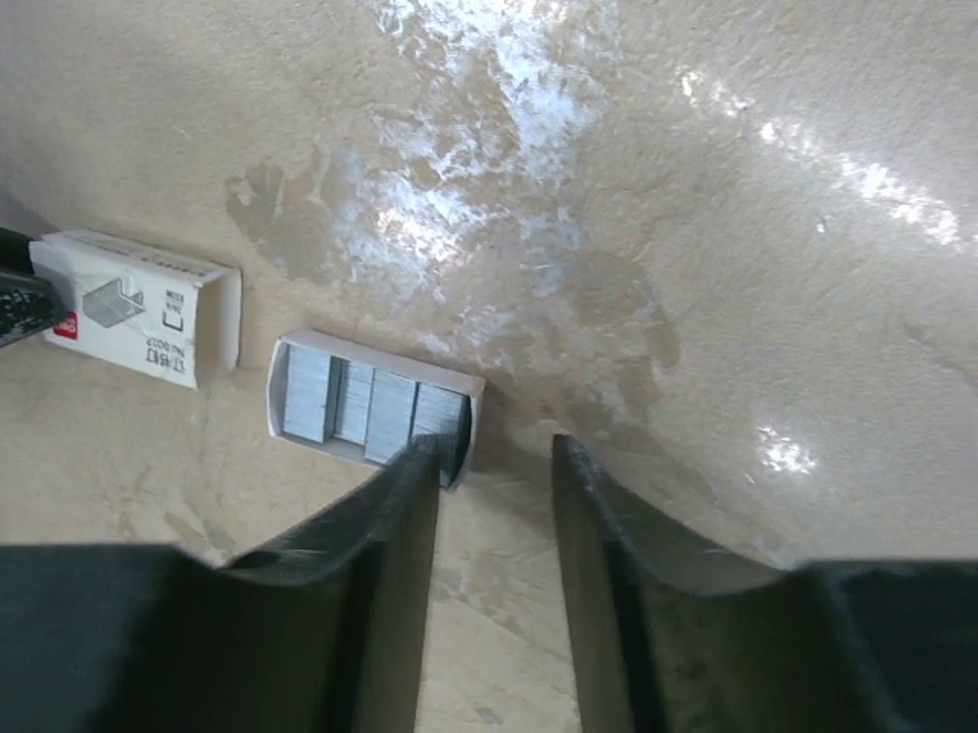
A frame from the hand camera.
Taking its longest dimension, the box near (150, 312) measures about 2.0 in.
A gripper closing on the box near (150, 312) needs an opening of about 1.4 in.
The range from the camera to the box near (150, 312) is 6.3 in.
